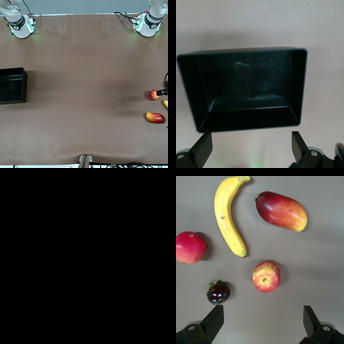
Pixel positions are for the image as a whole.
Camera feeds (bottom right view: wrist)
Operator: Is it more than 8.7 inches from the camera to the spot at [229, 312]?
Robot: yes
Operator: Work out whether the spot at [294, 295] or the apple seen at [266, 276] is the more distant one.
Robot: spot at [294, 295]
Operator: Nearer to camera: the pinkish-red round fruit seen at [188, 247], or the spot at [248, 293]?
Robot: pinkish-red round fruit seen at [188, 247]
Operator: Checking: how far is the banana seen at [225, 209] from my camera right now (inches)?
Robot: 12.5
Operator: Measure the straight-line distance from the banana seen at [225, 209] to the apple seen at [266, 276]. Give it in inches.
Robot: 7.1
Operator: Could you estimate how far the spot at [313, 268] is from the camera (inches)?
Robot: 13.8
